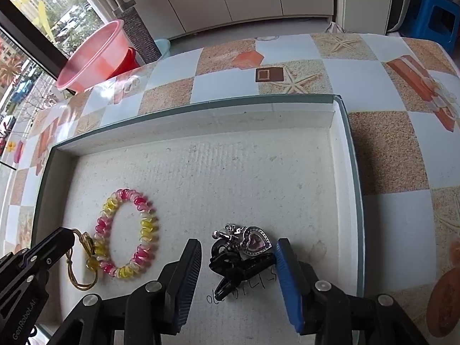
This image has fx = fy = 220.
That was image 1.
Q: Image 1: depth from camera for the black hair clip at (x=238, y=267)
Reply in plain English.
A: The camera is 11.9 centimeters from the black hair clip at (x=238, y=267).
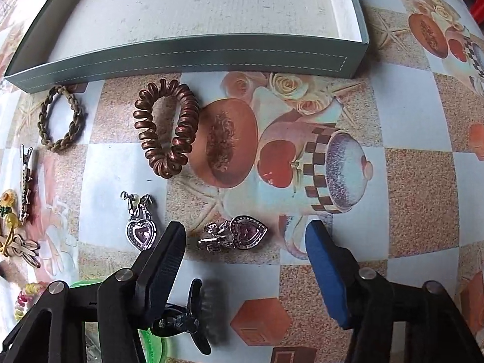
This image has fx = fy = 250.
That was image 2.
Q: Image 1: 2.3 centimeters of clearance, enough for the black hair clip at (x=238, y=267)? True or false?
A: false
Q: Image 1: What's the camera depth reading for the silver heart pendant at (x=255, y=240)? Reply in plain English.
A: I'd estimate 13.1 centimeters.
